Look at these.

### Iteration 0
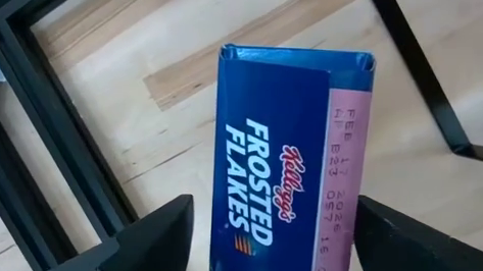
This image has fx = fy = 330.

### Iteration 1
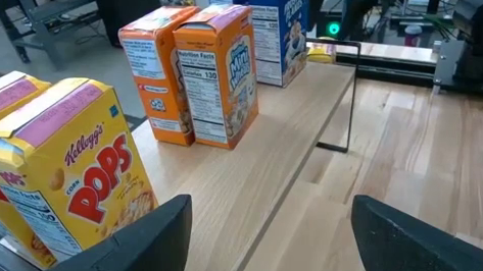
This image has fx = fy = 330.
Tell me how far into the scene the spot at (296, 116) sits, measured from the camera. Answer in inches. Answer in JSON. {"answer_in": 14.4}
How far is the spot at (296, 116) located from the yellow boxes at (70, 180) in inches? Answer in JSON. {"answer_in": 9.6}
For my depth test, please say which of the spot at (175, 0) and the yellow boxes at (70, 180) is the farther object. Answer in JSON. {"answer": "spot at (175, 0)"}
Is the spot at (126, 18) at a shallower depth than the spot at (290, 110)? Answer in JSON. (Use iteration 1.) {"answer": false}
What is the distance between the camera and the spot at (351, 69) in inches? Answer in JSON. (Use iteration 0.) {"answer_in": 3.1}
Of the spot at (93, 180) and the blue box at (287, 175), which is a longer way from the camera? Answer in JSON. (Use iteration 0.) {"answer": "spot at (93, 180)"}
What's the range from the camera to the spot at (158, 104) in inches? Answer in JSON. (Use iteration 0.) {"answer_in": 8.5}
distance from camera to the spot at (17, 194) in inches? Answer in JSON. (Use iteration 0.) {"answer_in": 8.4}
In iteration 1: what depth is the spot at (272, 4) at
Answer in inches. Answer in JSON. {"answer_in": 13.8}
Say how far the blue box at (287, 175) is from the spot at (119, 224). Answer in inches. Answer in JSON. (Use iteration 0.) {"answer_in": 6.5}
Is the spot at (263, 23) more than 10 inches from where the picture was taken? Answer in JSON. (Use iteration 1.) {"answer": true}
